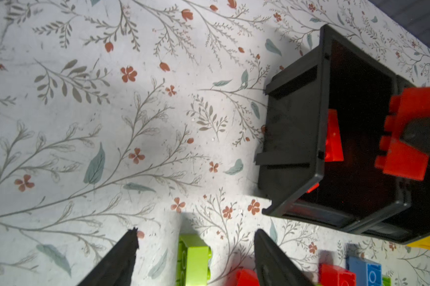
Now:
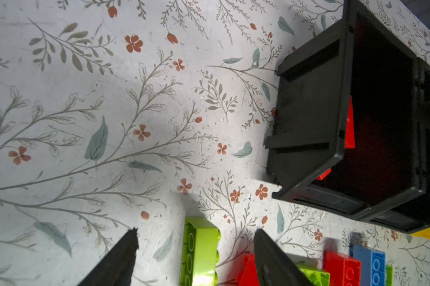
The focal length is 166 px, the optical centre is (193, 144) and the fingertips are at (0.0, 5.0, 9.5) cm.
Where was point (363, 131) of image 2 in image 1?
[350, 145]
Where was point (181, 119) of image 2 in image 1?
[174, 141]
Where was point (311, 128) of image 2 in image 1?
[295, 148]
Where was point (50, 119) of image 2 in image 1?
[52, 148]
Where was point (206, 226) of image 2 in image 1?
[198, 245]
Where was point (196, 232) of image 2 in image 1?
[187, 251]
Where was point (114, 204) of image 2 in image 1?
[111, 225]
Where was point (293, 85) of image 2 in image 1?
[281, 103]
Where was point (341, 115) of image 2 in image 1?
[320, 137]
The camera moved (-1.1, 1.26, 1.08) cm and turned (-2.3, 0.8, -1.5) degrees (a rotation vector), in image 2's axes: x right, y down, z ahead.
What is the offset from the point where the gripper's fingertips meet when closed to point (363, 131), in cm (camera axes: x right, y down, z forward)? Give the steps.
Match in image 1: (350, 145)
Lens distortion: small
Without the rotation = (350, 145) rotated by (2.3, -0.8, 1.5) degrees = (346, 142)
Shift in x = 346 − 363 = -17 px
Pixels from centre = 346 − 193 = 153 px
Depth = (focal length × move right − pixels from centre × move ahead) / shift = (166 × (-1.1) − 153 × 1.08) / (-17) = (-182.6 − 165.24) / (-17) = -347.84 / (-17) = 20.5 cm
Right of the camera = (x − centre x) × depth / focal length = (363 − 193) × 20.5 / 166 = 21.0 cm
Down from the camera = (y − centre y) × depth / focal length = (131 − 144) × 20.5 / 166 = -1.6 cm
Offset = (right, down, depth) − fingertips = (21.0, -1.6, 20.5) − (0.0, 5.0, 9.5) = (21.0, -6.6, 11.0) cm
Between the fingers? no
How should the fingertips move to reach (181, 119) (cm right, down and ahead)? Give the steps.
Match in image 1: (174, 141)
Lens distortion: small, but non-square pixels can throw off triangulation
Depth ≈ 16.5 cm
Right of the camera ≈ -1.2 cm
Down from the camera ≈ -2.3 cm
Offset = (right, down, depth) − fingertips = (-1.2, -2.3, 16.5) − (0.0, 5.0, 9.5) = (-1.2, -7.3, 7.0) cm
Between the fingers? no
